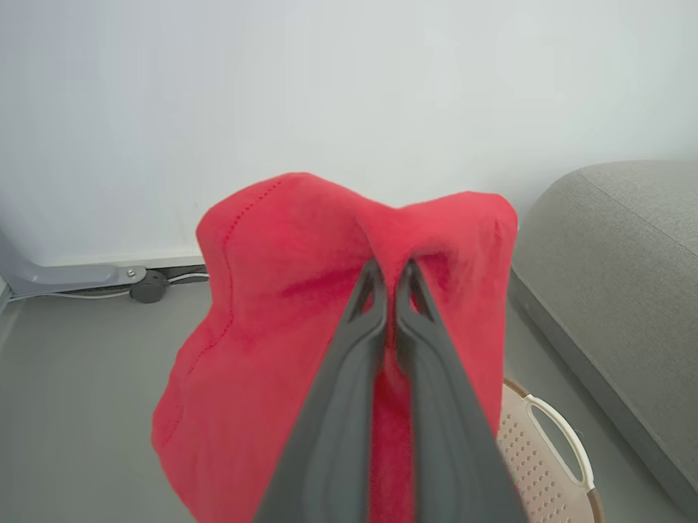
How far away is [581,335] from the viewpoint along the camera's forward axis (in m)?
0.48

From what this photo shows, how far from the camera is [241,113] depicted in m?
0.47

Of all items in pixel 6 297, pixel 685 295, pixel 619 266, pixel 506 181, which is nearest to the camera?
pixel 685 295

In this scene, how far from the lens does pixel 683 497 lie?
1.208 ft

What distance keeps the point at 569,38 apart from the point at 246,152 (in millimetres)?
510

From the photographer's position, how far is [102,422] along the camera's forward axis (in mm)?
451

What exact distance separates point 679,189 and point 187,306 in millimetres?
732

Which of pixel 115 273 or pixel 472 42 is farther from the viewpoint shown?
pixel 115 273

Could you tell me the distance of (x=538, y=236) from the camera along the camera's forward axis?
21.18 inches

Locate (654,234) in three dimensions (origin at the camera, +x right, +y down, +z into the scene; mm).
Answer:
(366, -31, 391)

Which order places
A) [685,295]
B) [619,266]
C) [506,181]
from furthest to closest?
[506,181] > [619,266] > [685,295]

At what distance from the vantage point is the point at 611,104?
0.59 metres

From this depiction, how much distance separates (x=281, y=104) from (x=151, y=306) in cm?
37.4

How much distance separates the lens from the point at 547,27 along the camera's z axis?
1.558ft

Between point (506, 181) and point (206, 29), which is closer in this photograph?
point (206, 29)

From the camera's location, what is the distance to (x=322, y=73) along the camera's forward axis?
1.511ft

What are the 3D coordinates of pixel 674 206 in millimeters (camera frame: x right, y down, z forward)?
(406, -68, 402)

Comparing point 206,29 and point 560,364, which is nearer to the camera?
point 206,29

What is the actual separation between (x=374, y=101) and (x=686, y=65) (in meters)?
0.58

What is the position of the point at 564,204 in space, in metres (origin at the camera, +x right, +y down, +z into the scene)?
(0.317, -0.084, 0.497)

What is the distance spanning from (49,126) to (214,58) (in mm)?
211

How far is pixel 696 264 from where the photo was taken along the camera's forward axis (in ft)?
1.15

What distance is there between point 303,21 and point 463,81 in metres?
0.24
